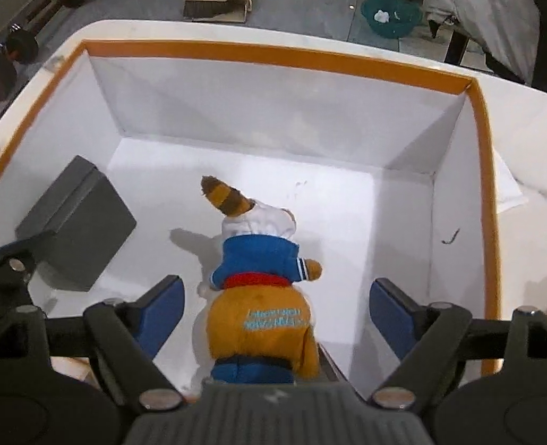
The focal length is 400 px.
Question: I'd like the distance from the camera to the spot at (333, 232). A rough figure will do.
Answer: About 30 cm.

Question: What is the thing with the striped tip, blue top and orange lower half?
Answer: It is a stuffed toy figure.

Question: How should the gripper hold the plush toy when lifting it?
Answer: Gently, around its soft middle.

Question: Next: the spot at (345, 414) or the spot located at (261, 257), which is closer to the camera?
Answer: The spot at (345, 414).

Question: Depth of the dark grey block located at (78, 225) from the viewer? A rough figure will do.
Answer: About 25 cm.

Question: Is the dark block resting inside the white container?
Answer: Yes, it is inside the container on the left side.

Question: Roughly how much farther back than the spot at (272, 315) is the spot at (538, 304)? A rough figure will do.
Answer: About 4 cm.

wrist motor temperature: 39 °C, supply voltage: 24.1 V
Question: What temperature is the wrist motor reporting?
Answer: 39 °C

